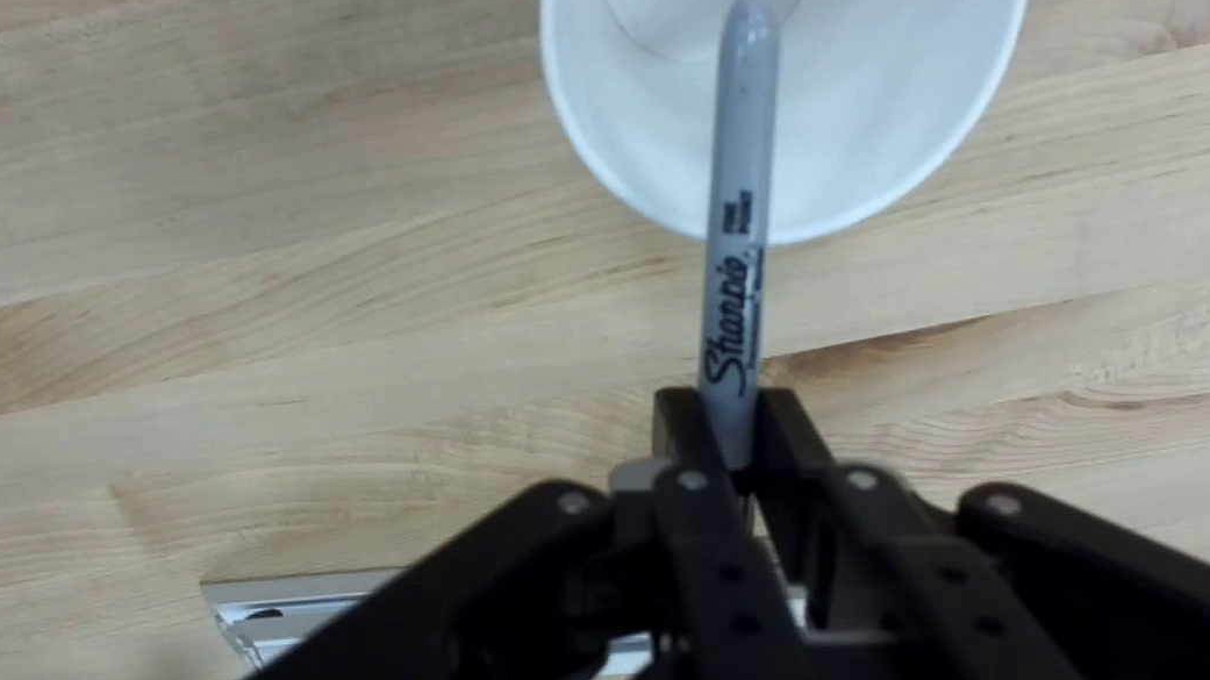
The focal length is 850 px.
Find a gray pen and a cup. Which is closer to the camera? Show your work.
Gray pen: pixel (749, 41), depth ≈ 14.8 cm
Cup: pixel (899, 9), depth ≈ 19.6 cm
Depths: 14.8 < 19.6
Answer: gray pen
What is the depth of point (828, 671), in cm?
9.0
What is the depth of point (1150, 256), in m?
0.30
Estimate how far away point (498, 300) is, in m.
0.31
